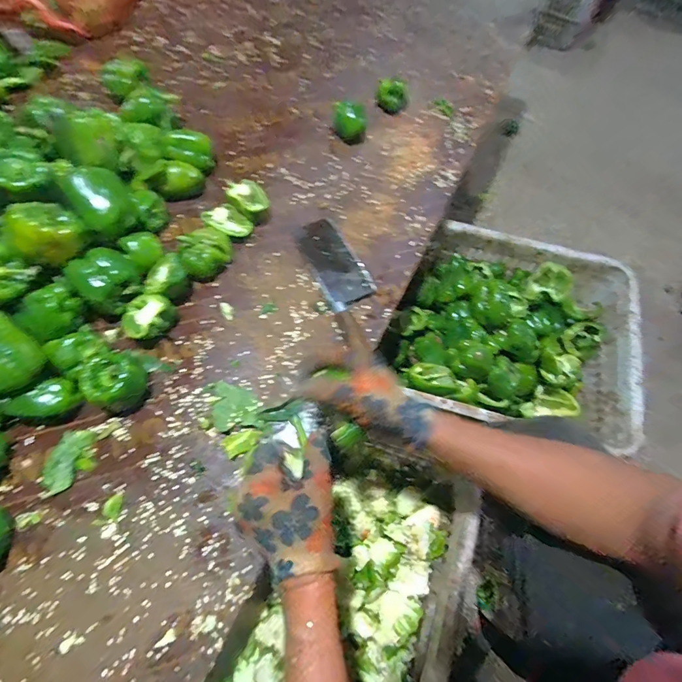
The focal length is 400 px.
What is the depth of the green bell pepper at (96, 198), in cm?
52.1
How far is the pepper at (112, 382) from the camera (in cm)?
48.7
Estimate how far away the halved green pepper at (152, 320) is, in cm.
53.3
